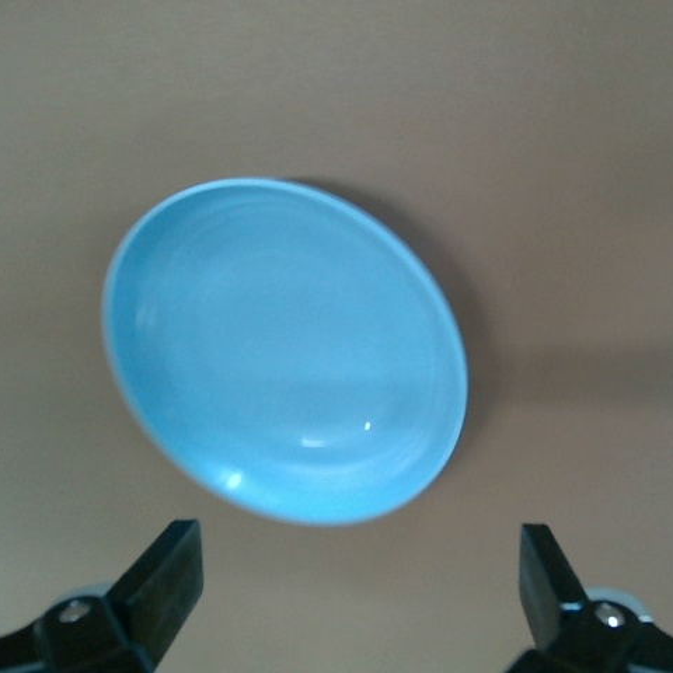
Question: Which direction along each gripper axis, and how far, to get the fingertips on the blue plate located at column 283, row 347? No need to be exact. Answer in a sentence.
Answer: Shift 5 centimetres left, 4 centimetres up and 14 centimetres forward.

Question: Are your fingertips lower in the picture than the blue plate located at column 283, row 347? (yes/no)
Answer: Yes.

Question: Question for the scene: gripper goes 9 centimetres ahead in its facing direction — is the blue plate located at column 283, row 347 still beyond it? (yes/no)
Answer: yes

